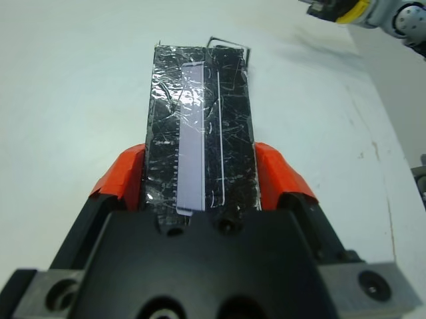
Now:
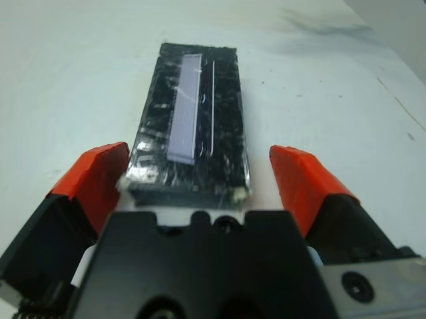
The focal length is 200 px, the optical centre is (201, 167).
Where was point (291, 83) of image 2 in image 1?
[284, 78]
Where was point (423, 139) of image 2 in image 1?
[360, 128]
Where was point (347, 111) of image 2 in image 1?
[314, 103]
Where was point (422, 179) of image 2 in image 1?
[347, 147]
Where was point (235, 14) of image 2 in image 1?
[258, 23]
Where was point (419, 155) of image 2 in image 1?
[351, 135]
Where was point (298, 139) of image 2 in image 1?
[277, 110]
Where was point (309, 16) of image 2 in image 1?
[314, 37]
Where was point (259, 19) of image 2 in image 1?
[275, 31]
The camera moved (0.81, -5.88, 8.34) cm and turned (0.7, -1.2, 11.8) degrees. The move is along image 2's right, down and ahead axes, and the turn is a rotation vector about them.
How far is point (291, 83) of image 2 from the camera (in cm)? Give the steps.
Match in image 1: (284, 78)
Lens distortion: small
Corrected for the turn = (284, 78) rotated by (-0.7, 1.2, -11.8) degrees = (269, 65)
Shift in x = 269 - 291 = -22 px
Pixels from centre = 269 - 201 = 68 px
Depth = (focal length * move right - pixels from centre * move ahead) / shift = (200 * 0.81 - 68 * 8.34) / (-22) = (162 - 567.12) / (-22) = -405.12 / (-22) = 18.4 cm
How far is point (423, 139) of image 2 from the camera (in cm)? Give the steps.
Match in image 1: (360, 128)
Lens distortion: too large to triangulate
Estimated depth: about 14.7 cm
